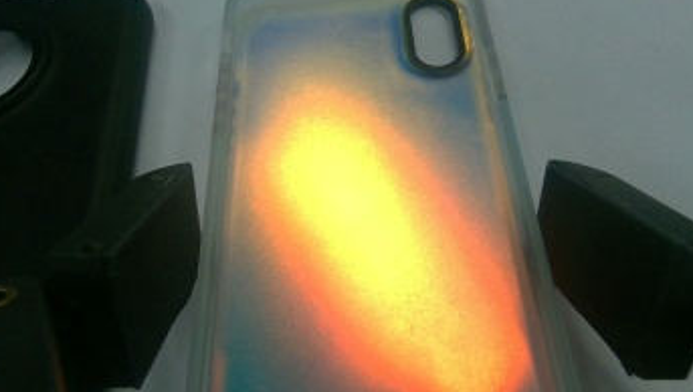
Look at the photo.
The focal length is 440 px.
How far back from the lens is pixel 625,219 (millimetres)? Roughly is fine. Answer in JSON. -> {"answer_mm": 68}
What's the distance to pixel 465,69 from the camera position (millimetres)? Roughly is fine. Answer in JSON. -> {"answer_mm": 126}
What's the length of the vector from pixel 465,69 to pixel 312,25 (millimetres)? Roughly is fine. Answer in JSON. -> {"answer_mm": 49}
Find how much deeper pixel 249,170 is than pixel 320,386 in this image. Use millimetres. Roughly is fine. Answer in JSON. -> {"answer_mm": 32}
